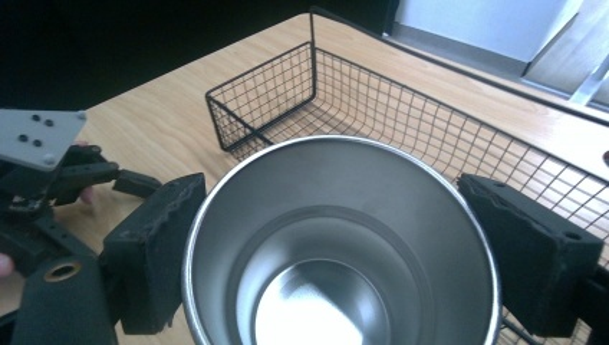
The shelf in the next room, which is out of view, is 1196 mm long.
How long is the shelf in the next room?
1196 mm
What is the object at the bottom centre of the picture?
It is a shiny metal cup, seen from above.
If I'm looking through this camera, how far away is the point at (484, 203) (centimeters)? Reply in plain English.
8.0 cm from the camera.
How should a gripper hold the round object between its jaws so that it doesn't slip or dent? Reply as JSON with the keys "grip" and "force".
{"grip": "opposite sides of the outer wall", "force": "firm but gentle"}
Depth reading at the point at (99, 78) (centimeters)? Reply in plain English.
That's 102.8 cm.
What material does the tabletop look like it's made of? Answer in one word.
Wood
